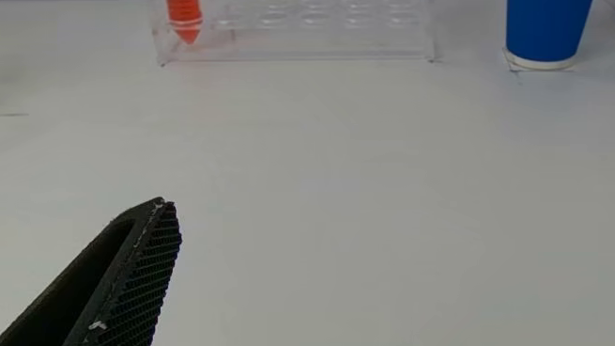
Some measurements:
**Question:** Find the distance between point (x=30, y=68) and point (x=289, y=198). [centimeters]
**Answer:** around 31.2 centimeters

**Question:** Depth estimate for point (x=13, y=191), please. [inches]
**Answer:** around 15.6 inches

